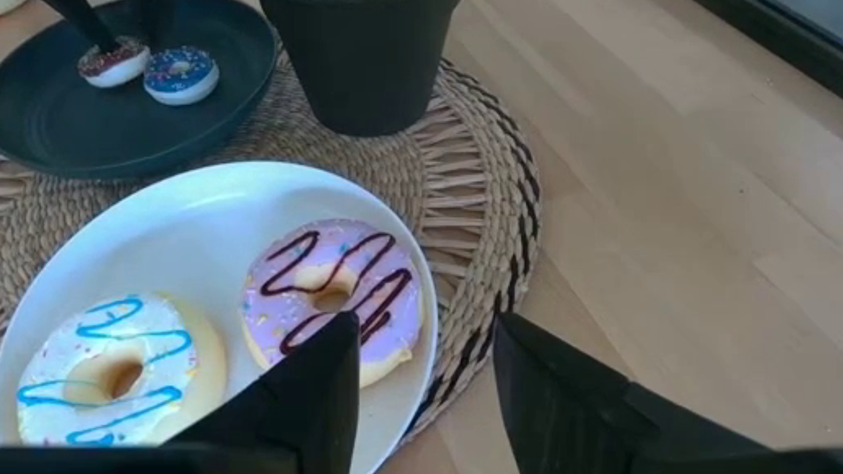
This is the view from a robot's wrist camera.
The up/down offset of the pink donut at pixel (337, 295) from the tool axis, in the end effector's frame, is 46 millimeters down.
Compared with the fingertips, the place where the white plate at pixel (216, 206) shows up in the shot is higher.
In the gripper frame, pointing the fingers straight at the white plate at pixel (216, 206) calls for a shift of 106 millimeters to the left and 25 millimeters down.
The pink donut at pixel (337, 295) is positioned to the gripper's left.
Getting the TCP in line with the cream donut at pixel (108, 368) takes 127 millimeters to the left and 69 millimeters down.
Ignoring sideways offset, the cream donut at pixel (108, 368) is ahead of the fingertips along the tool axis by 97 millimeters.
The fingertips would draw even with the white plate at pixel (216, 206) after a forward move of 194 millimeters.
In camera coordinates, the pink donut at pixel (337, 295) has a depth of 239 millimeters.
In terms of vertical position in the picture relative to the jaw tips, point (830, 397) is further down.
